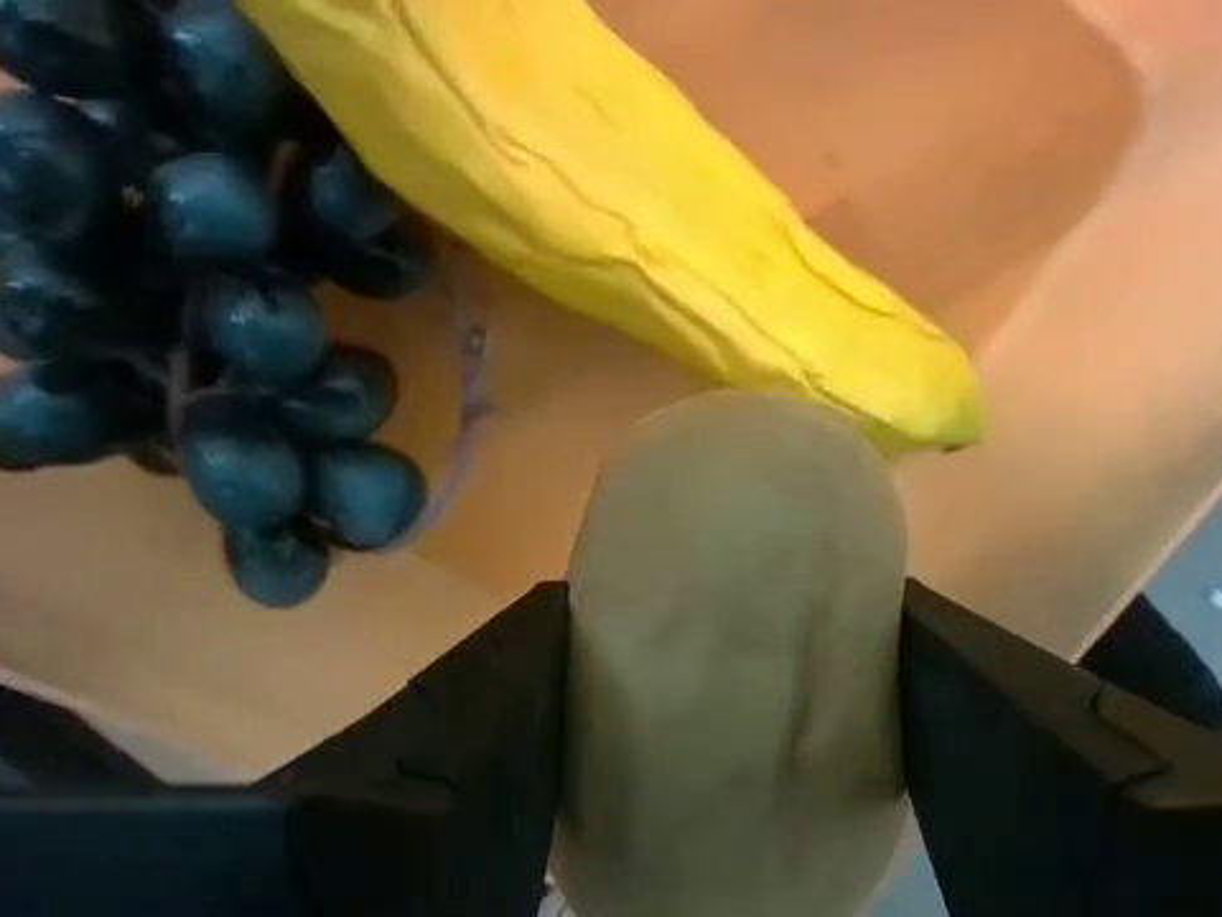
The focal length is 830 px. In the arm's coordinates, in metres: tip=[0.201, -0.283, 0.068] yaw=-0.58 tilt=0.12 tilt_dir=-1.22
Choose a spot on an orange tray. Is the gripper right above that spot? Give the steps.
Orange tray: at (856, 154)
Spot straight below the gripper: (732, 610)
Gap right in the image ≈ 0.038 m
Gap up in the image ≈ 0.052 m
Image right, in the arm's axes = (cos(yaw), sin(yaw)) = (cos(-0.58), sin(-0.58)) = (0.836, -0.548)
Image up, in the arm's axes = (-sin(yaw), cos(yaw)) = (0.548, 0.836)
Move = gap right × image right + gap up × image up = 0.038 × (0.836, -0.548) + 0.052 × (0.548, 0.836) = (0.060, 0.023) m
Goal = tip + move = (0.201, -0.283) + (0.060, 0.023) = (0.261, -0.260) m
Length of the move = √(0.060² + 0.023²) = 0.064 m
Lined up (within 0.02 m)? 0.064 ≥ 0.02, so no
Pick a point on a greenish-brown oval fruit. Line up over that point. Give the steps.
Greenish-brown oval fruit: at (739, 612)
Spot straight below the gripper: (732, 610)
Gap right in the image ≈ -0.002 m
Gap up in the image ≈ 0.013 m
Image right, in the arm's axes = (cos(yaw), sin(yaw)) = (cos(-0.58), sin(-0.58)) = (0.836, -0.548)
Image up, in the arm's axes = (-sin(yaw), cos(yaw)) = (0.548, 0.836)
Move = gap right × image right + gap up × image up = -0.002 × (0.836, -0.548) + 0.013 × (0.548, 0.836) = (0.005, 0.012) m
Goal = tip + move = (0.201, -0.283) + (0.005, 0.012) = (0.206, -0.271) m
Length of the move = √(0.005² + 0.012²) = 0.013 m
Lined up already (within 0.02 m)? 0.013 < 0.02, so yes
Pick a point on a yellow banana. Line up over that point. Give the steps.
Yellow banana: at (602, 179)
Spot straight below the gripper: (732, 610)
Gap right in the image ≈ -0.014 m
Gap up in the image ≈ 0.052 m
Image right, in the arm's axes = (cos(yaw), sin(yaw)) = (cos(-0.58), sin(-0.58)) = (0.836, -0.548)
Image up, in the arm's axes = (-sin(yaw), cos(yaw)) = (0.548, 0.836)
Move = gap right × image right + gap up × image up = -0.014 × (0.836, -0.548) + 0.052 × (0.548, 0.836) = (0.017, 0.051) m
Goal = tip + move = (0.201, -0.283) + (0.017, 0.051) = (0.218, -0.232) m
Length of the move = √(0.017² + 0.051²) = 0.054 m
Lined up already (within 0.02 m)? 0.054 ≥ 0.02, so no
